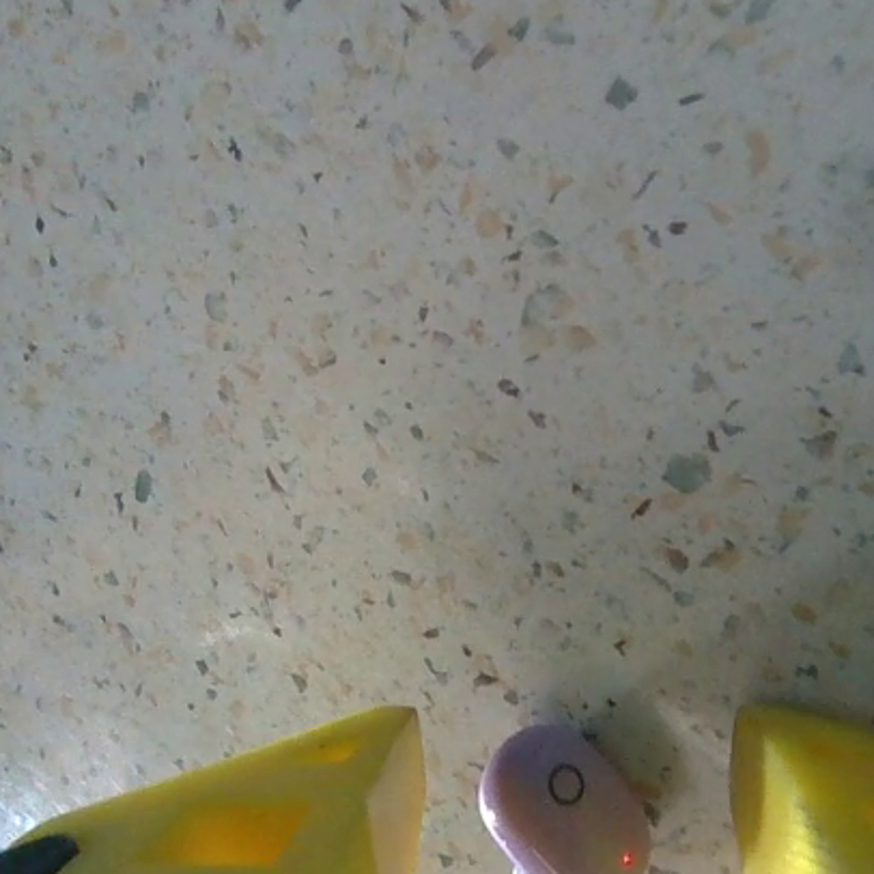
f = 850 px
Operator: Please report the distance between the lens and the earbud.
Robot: 0.09 m
